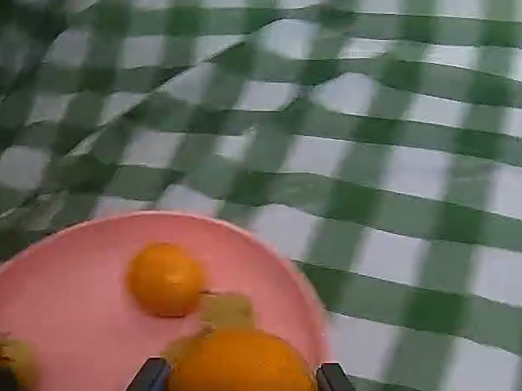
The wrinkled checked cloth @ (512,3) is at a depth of 391 millimetres.
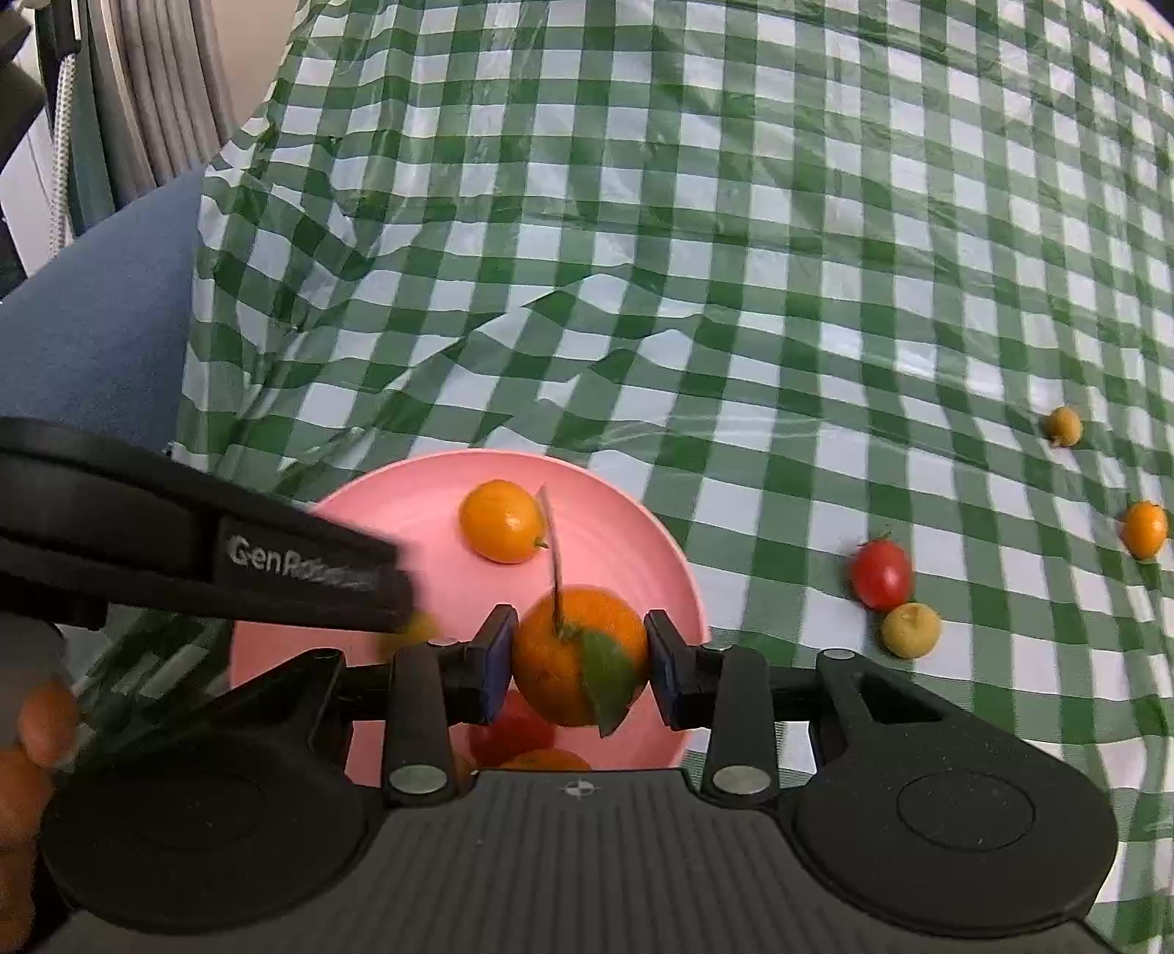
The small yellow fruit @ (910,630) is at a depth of 205 millimetres.
